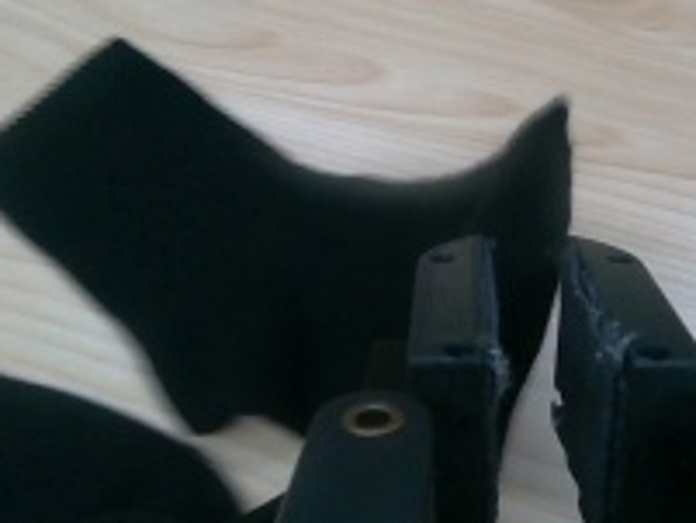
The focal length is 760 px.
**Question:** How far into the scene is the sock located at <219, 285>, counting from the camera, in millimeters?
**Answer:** 235

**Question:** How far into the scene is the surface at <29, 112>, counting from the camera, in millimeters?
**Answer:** 273

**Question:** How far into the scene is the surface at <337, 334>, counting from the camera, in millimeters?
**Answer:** 225

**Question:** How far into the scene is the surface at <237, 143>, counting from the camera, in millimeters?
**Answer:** 259

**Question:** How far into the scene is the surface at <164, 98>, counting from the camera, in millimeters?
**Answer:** 270

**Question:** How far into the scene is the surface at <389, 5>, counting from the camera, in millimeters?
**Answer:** 284

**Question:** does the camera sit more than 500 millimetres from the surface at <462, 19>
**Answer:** No.

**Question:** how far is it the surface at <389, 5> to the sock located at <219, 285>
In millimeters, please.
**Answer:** 127

